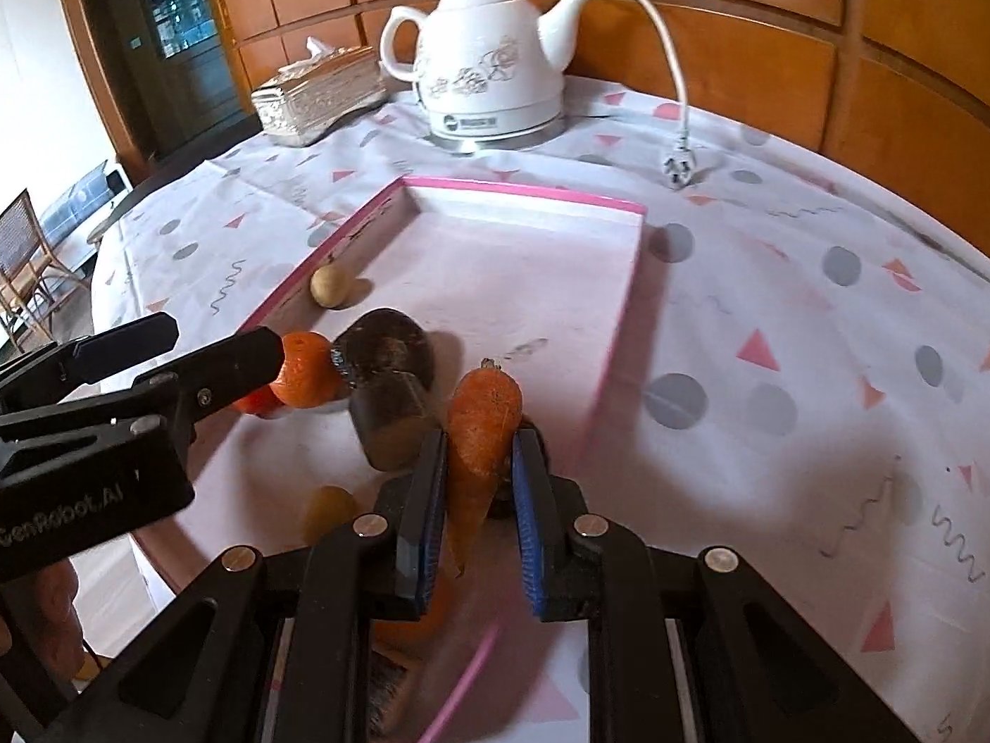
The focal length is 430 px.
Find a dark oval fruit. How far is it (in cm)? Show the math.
Pixel: (384, 341)
Opposite edges: (332, 347), (432, 349)
Size in the image = sqrt((432 - 332)^2 + (349 - 347)^2) = 100 px
Actual size: about 4.7 cm
Depth = focal length * actual size / size in the image = 430 * 4.7 / 100 = 20.2 cm
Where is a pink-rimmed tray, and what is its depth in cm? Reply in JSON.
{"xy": [517, 275], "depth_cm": 25.6}
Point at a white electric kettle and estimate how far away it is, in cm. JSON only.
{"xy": [489, 61], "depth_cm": 33.2}
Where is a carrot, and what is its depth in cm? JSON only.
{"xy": [486, 411], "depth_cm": 11.9}
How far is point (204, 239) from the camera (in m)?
0.379
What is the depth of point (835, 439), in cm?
15.6
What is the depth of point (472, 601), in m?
0.136
